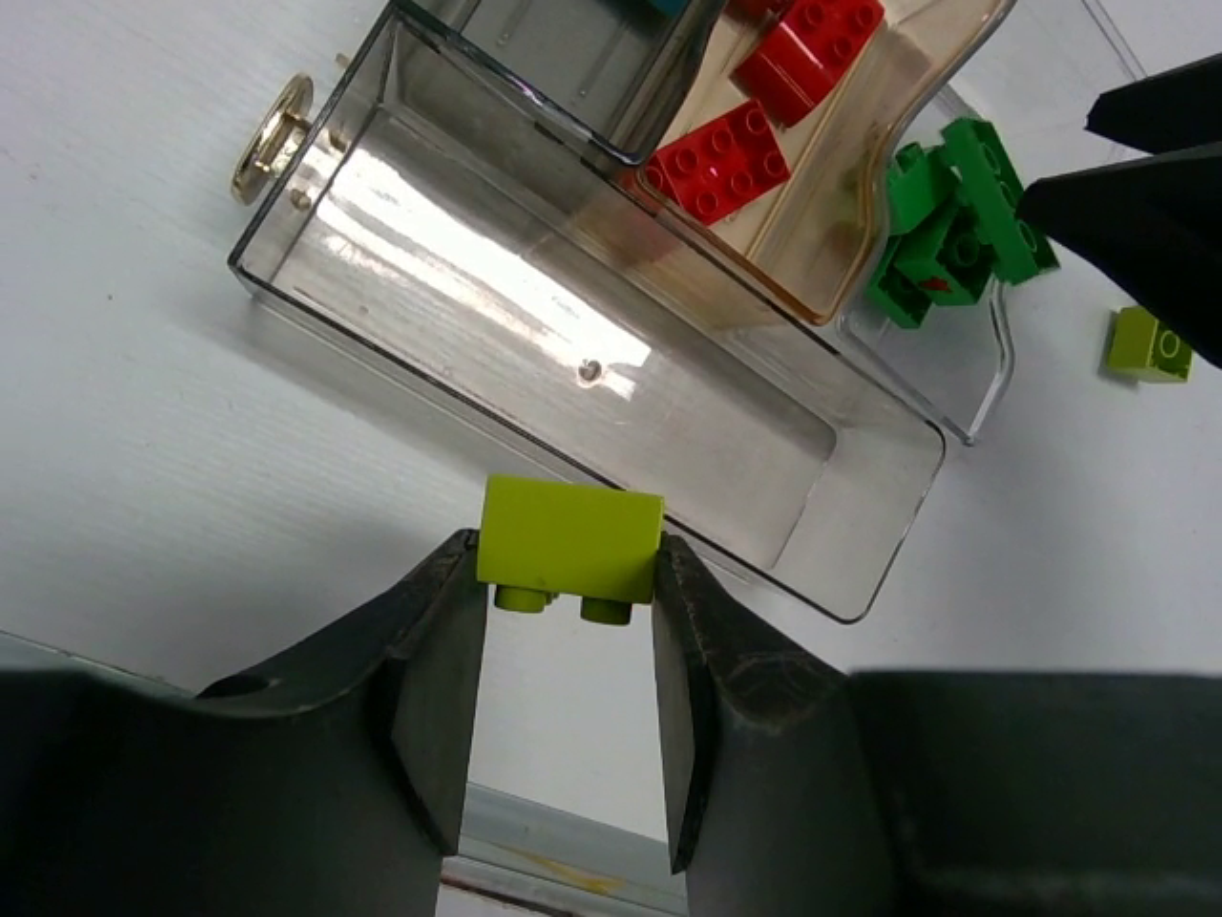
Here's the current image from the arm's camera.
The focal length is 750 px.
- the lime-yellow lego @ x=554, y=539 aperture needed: 1.9 centimetres
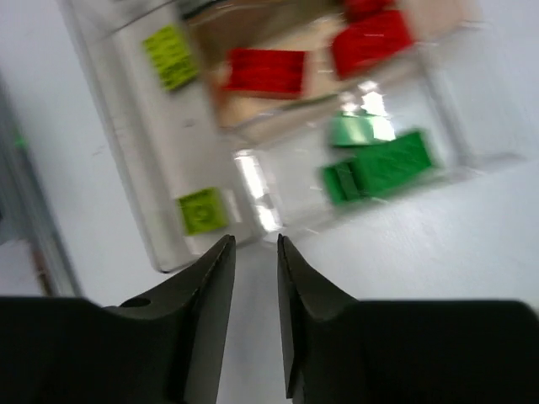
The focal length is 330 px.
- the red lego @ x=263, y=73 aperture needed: 3.4 centimetres
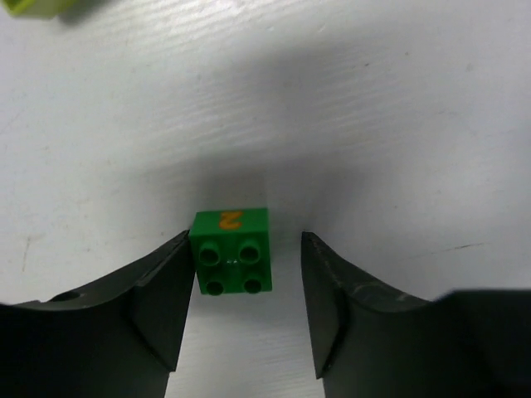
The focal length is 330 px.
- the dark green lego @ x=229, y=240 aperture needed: 3.0 centimetres
